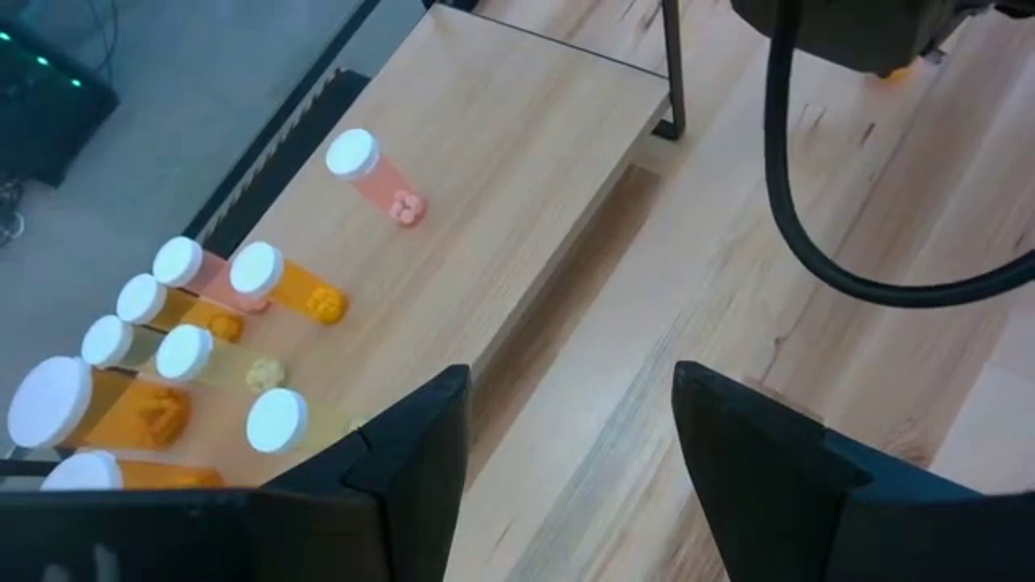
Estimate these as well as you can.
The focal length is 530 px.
(1) What would the pink bottle at (358, 162) measure tip to tip?
Solution: around 6.5 cm
(2) Estimate the pink bottle at (358, 162)'s real width, not how big it looks in the image.
Solution: around 2.4 cm
(3) distance the white cap at (55, 388) and the pink bottle at (358, 162)
Solution: around 18.8 cm
(4) depth of the white cap at (55, 388)
Solution: around 25.8 cm
